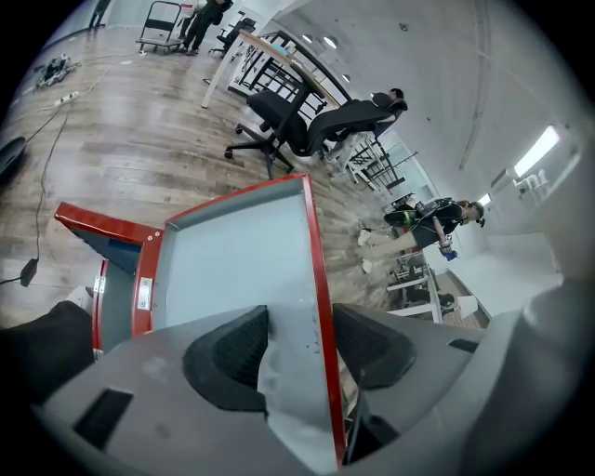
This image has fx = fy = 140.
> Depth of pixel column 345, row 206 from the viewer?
207cm
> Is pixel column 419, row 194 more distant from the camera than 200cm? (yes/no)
yes
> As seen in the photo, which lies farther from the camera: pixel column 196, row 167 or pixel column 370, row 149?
pixel column 370, row 149
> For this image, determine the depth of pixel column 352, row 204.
238cm
